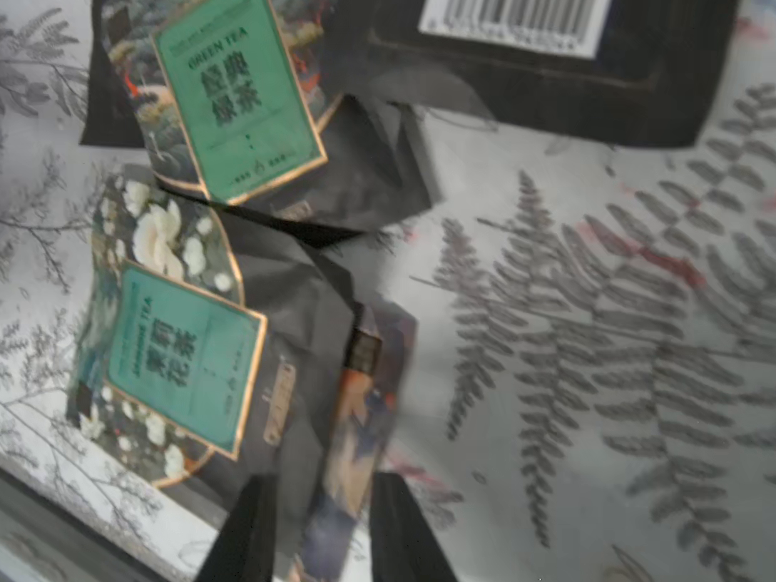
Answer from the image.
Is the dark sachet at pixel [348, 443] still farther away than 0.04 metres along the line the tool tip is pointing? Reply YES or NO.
NO

